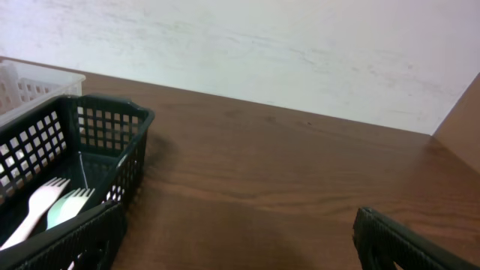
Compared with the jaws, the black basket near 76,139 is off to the left.
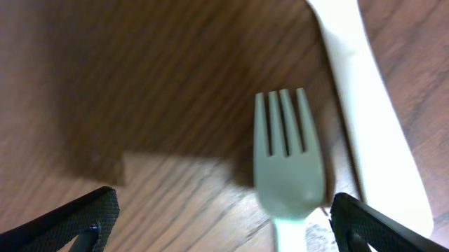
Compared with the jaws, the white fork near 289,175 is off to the right.
